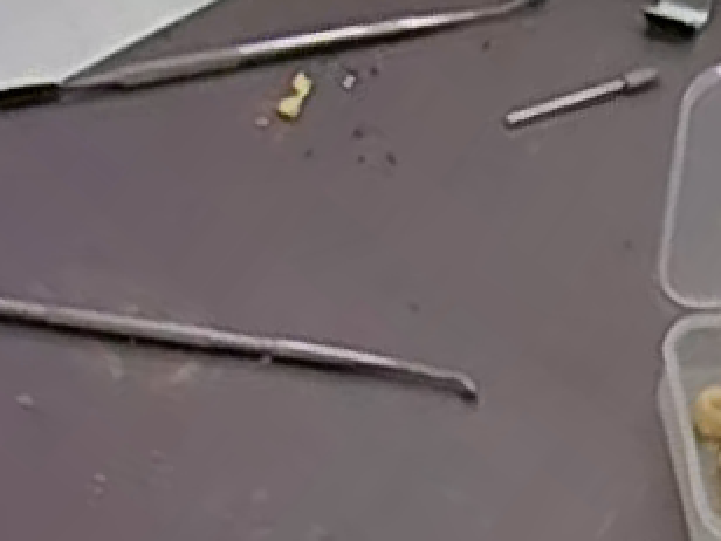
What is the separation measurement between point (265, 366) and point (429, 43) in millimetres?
122

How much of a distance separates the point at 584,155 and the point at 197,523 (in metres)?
0.14

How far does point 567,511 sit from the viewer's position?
317 millimetres

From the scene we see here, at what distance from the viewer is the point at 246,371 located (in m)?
0.35

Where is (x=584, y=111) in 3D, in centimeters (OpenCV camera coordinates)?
(5.9, -4.2, 41.0)

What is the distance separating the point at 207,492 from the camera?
0.33 meters

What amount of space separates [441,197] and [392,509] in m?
0.10

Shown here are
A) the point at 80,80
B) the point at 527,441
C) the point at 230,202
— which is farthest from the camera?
the point at 80,80

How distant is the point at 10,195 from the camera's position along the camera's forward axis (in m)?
0.40

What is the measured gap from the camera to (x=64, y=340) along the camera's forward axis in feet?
1.18

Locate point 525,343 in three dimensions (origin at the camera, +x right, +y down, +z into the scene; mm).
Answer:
(37, 16, 355)

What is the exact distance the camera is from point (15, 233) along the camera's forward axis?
389 mm

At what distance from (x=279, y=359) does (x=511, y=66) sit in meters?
0.12

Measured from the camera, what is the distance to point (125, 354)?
35.5 cm

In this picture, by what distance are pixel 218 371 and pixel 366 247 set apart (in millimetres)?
49

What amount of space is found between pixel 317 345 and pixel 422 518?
5.2cm

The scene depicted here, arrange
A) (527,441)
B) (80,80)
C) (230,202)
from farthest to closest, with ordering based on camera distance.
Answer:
(80,80) > (230,202) > (527,441)

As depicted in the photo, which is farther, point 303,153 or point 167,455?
point 303,153

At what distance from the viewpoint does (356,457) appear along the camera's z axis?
334mm

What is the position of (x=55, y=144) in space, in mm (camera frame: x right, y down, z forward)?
(-78, -33, 413)

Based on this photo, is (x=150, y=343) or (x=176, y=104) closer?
(x=150, y=343)

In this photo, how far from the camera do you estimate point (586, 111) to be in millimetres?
411
